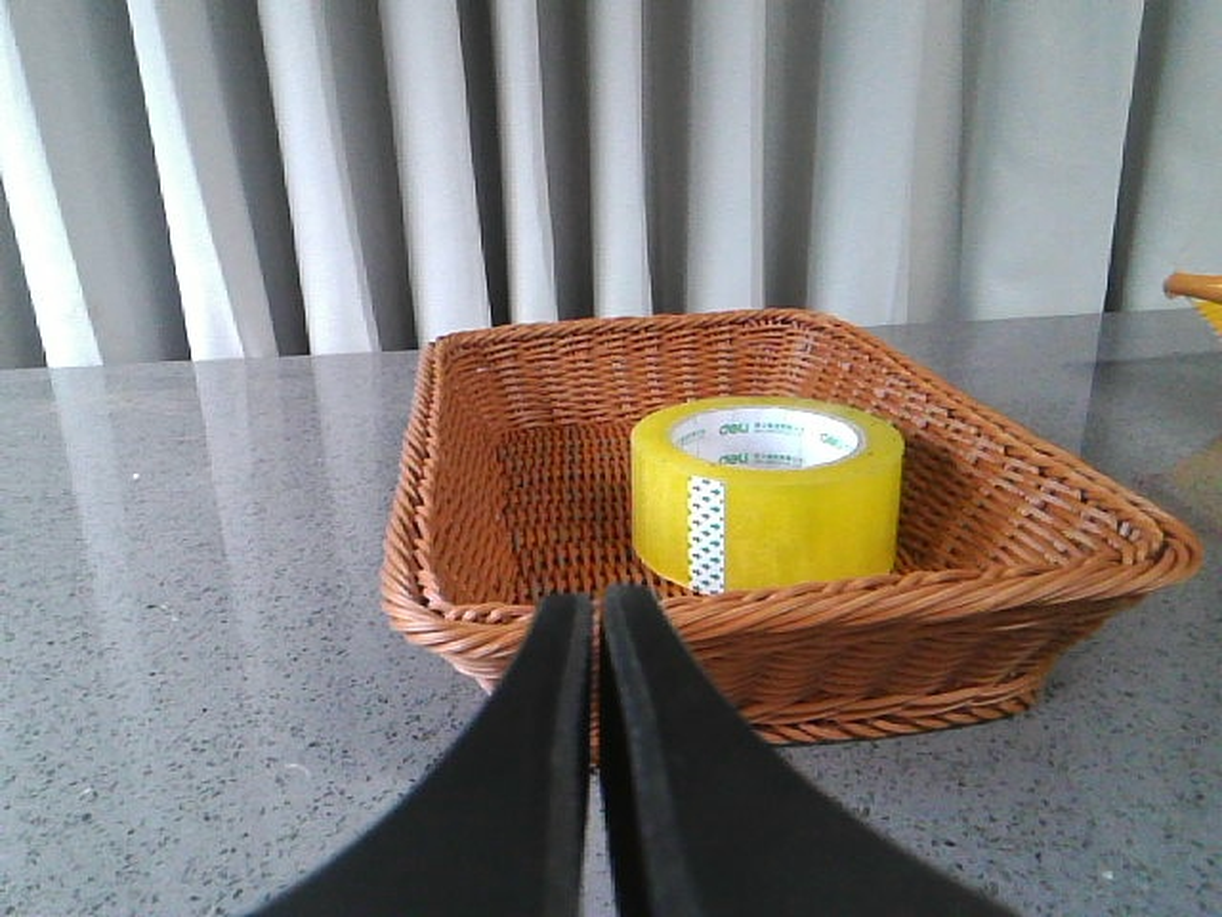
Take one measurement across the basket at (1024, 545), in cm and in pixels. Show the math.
Real span ≈ 25.0 cm
Opposite edges: (403, 456), (1150, 591)
Apparent span = √((1150 − 403)² + (591 − 456)²) = 759 px
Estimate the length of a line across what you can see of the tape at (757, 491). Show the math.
Real span ≈ 10.2 cm
Opposite edges: (632, 495), (898, 495)
Apparent span = 898 − 632 = 266 px
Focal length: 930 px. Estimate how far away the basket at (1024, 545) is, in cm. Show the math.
Depth = focal length × real span ÷ apparent span = 930 × 25.0 ÷ 759 = 30.6 cm
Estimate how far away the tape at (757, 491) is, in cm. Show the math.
Depth = focal length × real span ÷ apparent span = 930 × 10.2 ÷ 266 = 35.7 cm
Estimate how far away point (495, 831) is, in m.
0.066
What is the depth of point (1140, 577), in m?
0.258
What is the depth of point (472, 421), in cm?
50.3
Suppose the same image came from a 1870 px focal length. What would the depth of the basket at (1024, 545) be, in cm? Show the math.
Depth = focal length × real span ÷ apparent span = 1870 × 25.0 ÷ 759 = 61.6 cm
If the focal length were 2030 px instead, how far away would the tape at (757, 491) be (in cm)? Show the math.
Depth = focal length × real span ÷ apparent span = 2030 × 10.2 ÷ 266 = 77.8 cm
